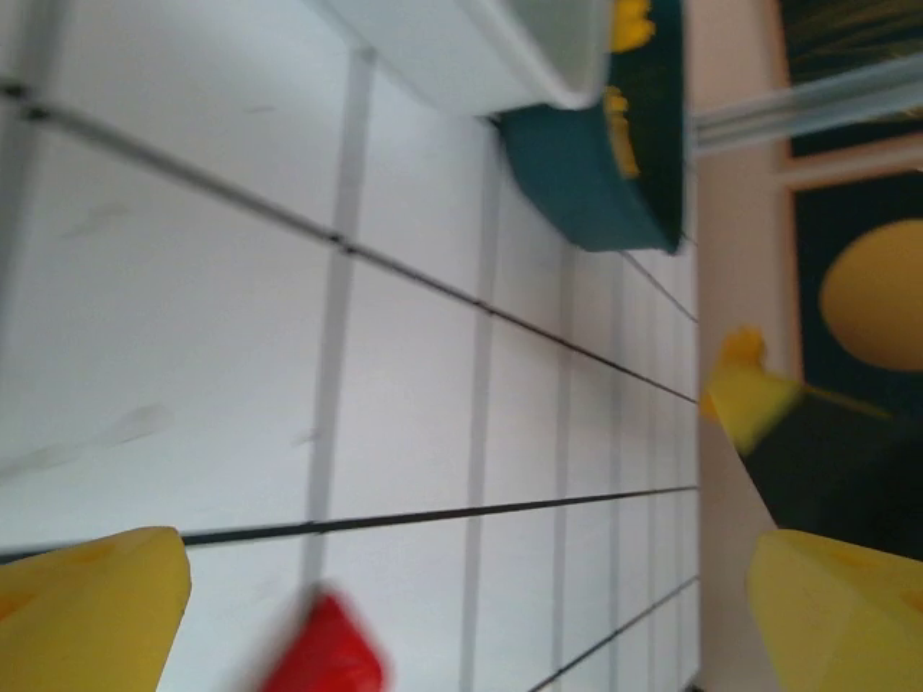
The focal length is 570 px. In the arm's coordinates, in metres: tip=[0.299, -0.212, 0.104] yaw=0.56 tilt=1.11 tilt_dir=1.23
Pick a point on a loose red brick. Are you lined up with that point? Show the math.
Loose red brick: at (325, 656)
Where the gripper would land if lowered straight down: (148, 507)
Offset right in the picture: about 0.050 m
Offset up in the picture: about -0.049 m
Picture right, in the arm's axes = (cos(yaw), sin(yaw)) = (cos(0.56), sin(0.56)) = (0.847, 0.531)
Picture up, in the arm's axes = (-sin(yaw), cos(yaw)) = (-0.531, 0.847)
Move = offset right * picture right + offset up * picture up = 0.050 * (0.847, 0.531) + (-0.049) * (-0.531, 0.847) = (0.068, -0.015) m
Goal = tip + move = (0.299, -0.212) + (0.068, -0.015) = (0.367, -0.227) m
Length of the move = sqrt(0.068^2 + (-0.015)^2) = 0.070 m
Lined up (within 0.02 m)? 0.070 >= 0.02, so no
